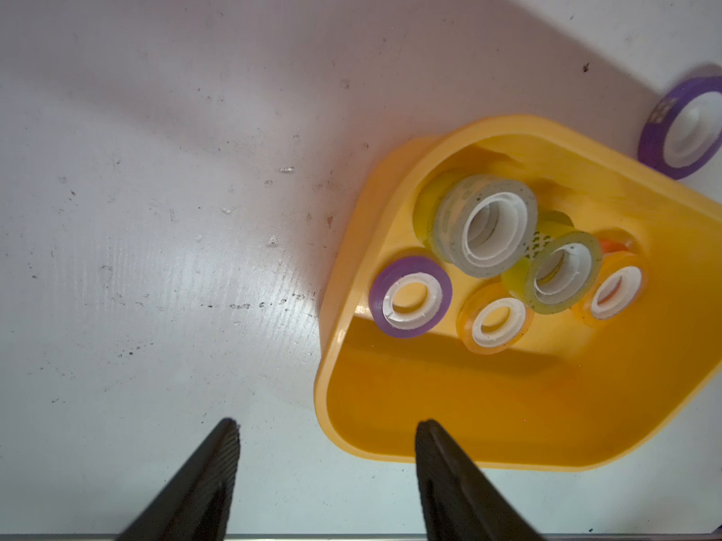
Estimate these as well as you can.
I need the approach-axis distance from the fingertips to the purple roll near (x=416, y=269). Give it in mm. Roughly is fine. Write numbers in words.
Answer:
One hundred two millimetres.
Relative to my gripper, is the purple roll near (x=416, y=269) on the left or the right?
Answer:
Right.
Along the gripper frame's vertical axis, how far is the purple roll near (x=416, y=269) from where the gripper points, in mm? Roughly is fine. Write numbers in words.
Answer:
Four millimetres up.
